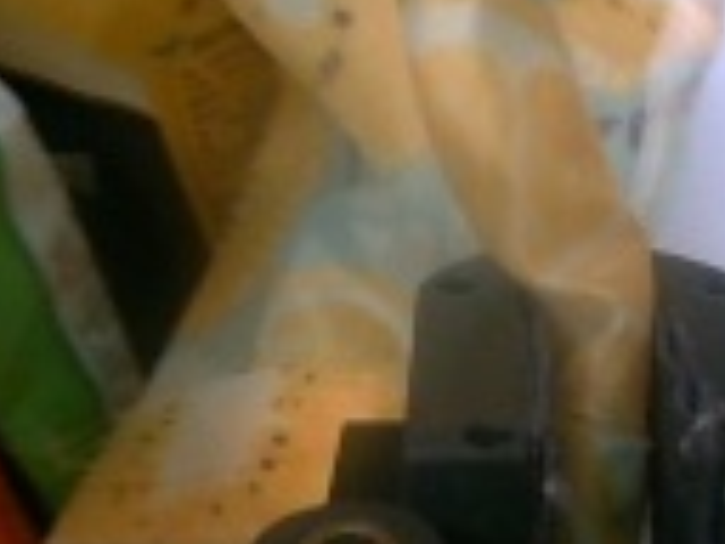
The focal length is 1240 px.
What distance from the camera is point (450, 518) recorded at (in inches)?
3.07

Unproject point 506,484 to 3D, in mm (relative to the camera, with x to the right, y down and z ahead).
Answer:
(9, 13, 77)

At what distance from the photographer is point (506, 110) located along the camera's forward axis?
0.319 feet

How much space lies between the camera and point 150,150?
0.153 m

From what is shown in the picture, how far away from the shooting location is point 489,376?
0.086 m

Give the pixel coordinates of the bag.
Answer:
[506, 53]

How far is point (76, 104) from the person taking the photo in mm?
147

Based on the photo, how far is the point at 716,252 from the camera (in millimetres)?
240

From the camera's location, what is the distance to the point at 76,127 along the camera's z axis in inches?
5.88

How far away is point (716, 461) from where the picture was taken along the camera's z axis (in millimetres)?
77
